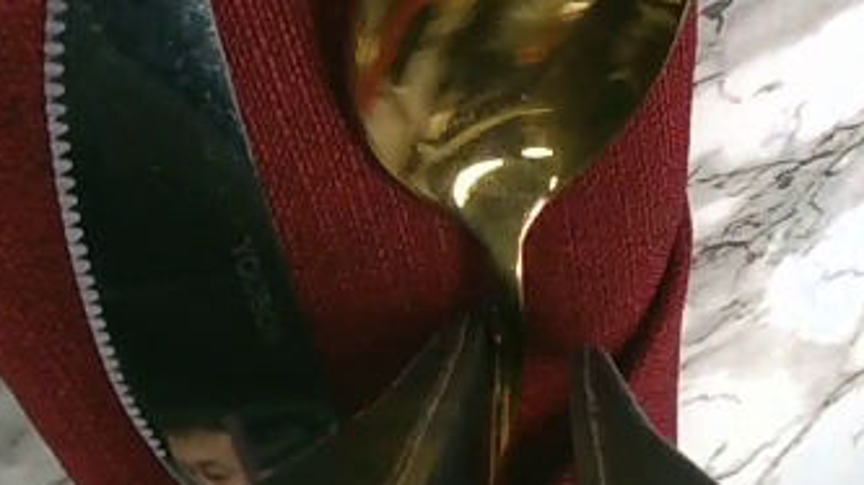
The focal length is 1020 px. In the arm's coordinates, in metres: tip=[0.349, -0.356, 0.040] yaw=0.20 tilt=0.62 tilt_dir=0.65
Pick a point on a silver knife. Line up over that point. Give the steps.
Silver knife: pixel (180, 265)
Where the gripper would land: (526, 368)
Offset right in the picture: about -0.042 m
Offset up in the picture: about 0.036 m
Picture right, in the arm's axes = (cos(yaw), sin(yaw)) = (cos(0.20), sin(0.20)) = (0.980, 0.199)
Picture up, in the arm's axes = (-sin(yaw), cos(yaw)) = (-0.199, 0.980)
Move = offset right * picture right + offset up * picture up = -0.042 * (0.980, 0.199) + 0.036 * (-0.199, 0.980) = (-0.048, 0.027) m
New position = tip + move = (0.349, -0.356) + (-0.048, 0.027) = (0.301, -0.329) m
Distance to move = sqrt((-0.048)^2 + 0.027^2) = 0.055 m
Lined up before moving (within 0.02 m)? 0.055 >= 0.02, so no
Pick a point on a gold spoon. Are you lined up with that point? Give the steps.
Gold spoon: pixel (520, 9)
Where the gripper would land: (526, 368)
Offset right in the picture: about -0.002 m
Offset up in the picture: about 0.059 m
Picture right, in the arm's axes = (cos(yaw), sin(yaw)) = (cos(0.20), sin(0.20)) = (0.980, 0.199)
Picture up, in the arm's axes = (-sin(yaw), cos(yaw)) = (-0.199, 0.980)
Move = offset right * picture right + offset up * picture up = -0.002 * (0.980, 0.199) + 0.059 * (-0.199, 0.980) = (-0.014, 0.057) m
New position = tip + move = (0.349, -0.356) + (-0.014, 0.057) = (0.335, -0.299) m
Distance to move = sqrt((-0.014)^2 + 0.057^2) = 0.059 m
Lined up (within 0.02 m)? 0.059 >= 0.02, so no
